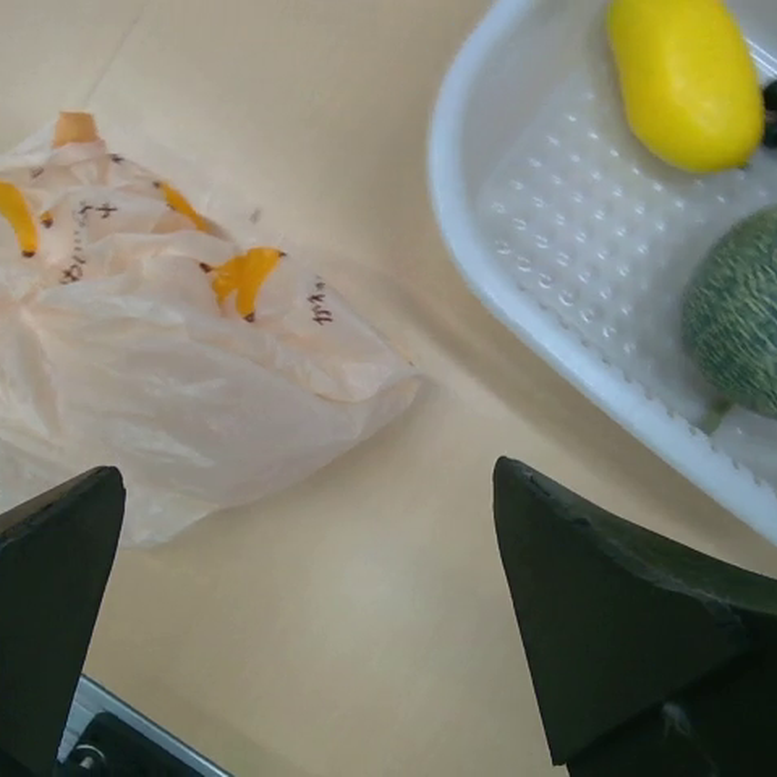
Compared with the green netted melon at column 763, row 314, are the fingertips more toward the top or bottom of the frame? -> bottom
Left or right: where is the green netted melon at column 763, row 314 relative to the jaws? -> right
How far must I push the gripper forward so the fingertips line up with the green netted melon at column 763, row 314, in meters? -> 0.140 m
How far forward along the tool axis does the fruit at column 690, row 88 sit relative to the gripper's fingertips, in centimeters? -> 26.5 cm
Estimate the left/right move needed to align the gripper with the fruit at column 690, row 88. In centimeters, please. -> right 20.3 cm
